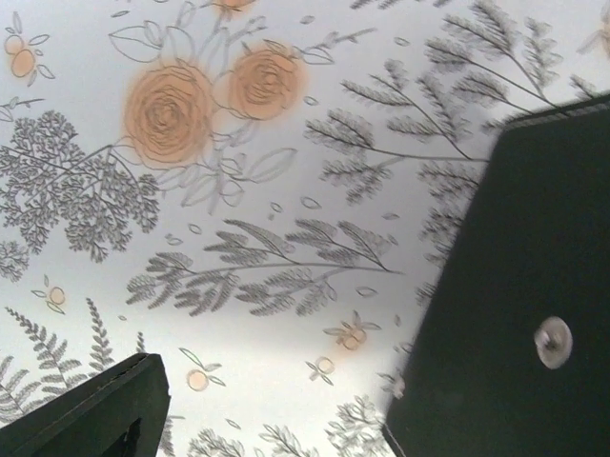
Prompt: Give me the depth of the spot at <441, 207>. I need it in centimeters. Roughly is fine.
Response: From the look of it, the spot at <441, 207> is 13 cm from the camera.

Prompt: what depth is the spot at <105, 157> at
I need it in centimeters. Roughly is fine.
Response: From the look of it, the spot at <105, 157> is 18 cm from the camera.

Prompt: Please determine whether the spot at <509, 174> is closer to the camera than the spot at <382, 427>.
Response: yes

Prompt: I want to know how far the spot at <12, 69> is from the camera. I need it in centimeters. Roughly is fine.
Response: The image puts the spot at <12, 69> at a depth of 19 cm.

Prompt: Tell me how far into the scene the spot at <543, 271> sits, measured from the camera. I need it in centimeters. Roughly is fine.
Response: The spot at <543, 271> has a depth from the camera of 9 cm.

